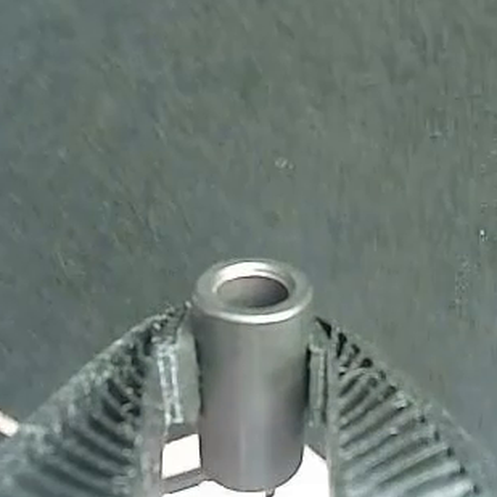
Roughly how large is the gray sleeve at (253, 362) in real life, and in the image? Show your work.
True size ≈ 4.2 cm
Opposite edges: (248, 262), (261, 491)
Apparent size = √((261 − 248)² + (491 − 262)²) = 229 px
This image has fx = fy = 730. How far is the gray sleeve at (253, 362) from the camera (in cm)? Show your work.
Distance = focal length × true size ÷ apparent size = 730 × 4.2 ÷ 229 = 13.4 cm
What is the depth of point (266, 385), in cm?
12.2
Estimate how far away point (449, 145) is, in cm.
23.6
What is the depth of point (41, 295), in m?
0.249
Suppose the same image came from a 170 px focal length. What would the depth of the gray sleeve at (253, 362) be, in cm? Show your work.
Distance = focal length × true size ÷ apparent size = 170 × 4.2 ÷ 229 = 3.1 cm
